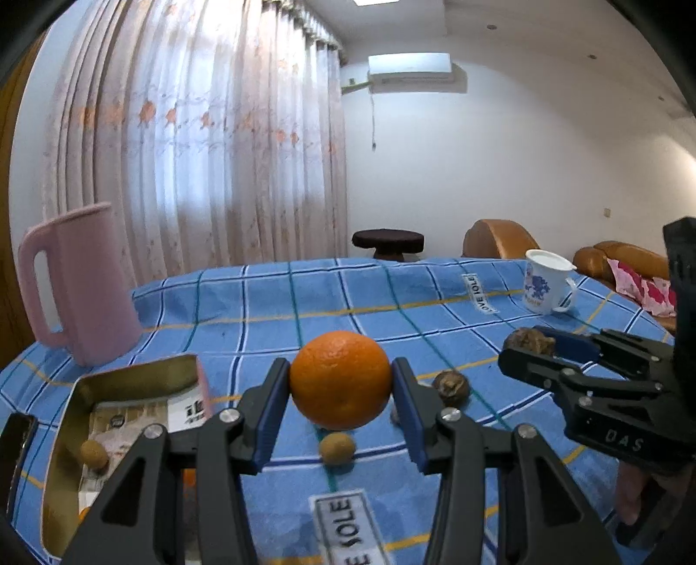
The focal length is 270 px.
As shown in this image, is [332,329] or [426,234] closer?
[332,329]

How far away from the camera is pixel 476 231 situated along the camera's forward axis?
61.81 inches

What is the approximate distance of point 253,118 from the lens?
1.17m

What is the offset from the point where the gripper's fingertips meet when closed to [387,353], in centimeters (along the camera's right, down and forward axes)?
(5.4, 3.0, 16.9)

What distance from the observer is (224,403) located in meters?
0.22

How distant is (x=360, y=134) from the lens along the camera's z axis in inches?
88.31

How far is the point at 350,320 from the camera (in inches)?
14.72

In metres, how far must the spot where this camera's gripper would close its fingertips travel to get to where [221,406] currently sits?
0.16

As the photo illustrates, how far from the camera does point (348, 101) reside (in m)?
2.13

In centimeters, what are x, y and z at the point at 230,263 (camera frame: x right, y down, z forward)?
(-58.1, -18.1, 131.7)

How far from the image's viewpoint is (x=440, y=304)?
16.19 inches

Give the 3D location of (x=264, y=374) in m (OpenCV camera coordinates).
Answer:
(-0.080, 0.081, 0.263)

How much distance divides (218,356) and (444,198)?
8.148 ft

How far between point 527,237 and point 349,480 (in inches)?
60.21

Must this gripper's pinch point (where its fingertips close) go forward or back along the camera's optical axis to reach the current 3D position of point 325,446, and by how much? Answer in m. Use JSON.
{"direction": "forward", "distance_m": 0.034}

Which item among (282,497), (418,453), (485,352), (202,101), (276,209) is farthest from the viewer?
(276,209)

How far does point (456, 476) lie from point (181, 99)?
4.622 ft

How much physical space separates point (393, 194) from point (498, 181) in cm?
106.1

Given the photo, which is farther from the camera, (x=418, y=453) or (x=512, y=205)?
(x=512, y=205)

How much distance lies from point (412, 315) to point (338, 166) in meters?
2.24

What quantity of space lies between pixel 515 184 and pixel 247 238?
2.38 metres

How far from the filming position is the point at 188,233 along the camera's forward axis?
41.48 inches

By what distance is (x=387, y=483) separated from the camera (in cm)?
14.8

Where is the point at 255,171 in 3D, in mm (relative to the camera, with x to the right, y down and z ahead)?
(-477, -713, 1326)

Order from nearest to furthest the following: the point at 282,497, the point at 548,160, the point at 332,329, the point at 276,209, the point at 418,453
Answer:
the point at 418,453
the point at 282,497
the point at 332,329
the point at 276,209
the point at 548,160

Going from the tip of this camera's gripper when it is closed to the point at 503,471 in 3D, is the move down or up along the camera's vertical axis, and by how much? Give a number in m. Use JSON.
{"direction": "down", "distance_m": 0.021}
